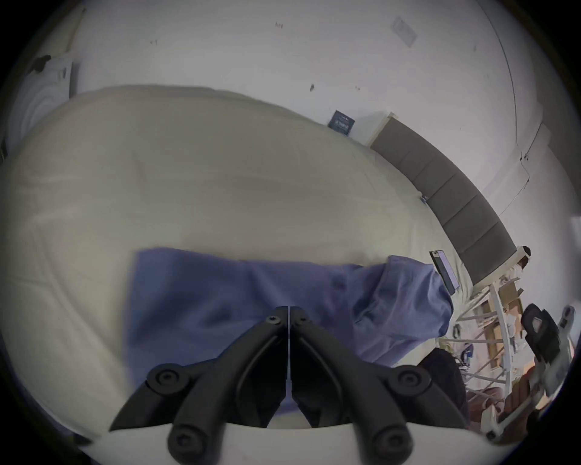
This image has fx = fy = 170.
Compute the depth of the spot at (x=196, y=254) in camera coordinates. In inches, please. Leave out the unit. 5.3
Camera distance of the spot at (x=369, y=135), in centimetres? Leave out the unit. 110.1
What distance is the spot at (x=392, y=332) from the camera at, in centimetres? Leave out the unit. 16.3
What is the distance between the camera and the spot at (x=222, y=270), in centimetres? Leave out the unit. 13.8
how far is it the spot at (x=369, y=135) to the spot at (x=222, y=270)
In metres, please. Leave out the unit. 1.414
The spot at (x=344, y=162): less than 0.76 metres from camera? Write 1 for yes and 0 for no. 1
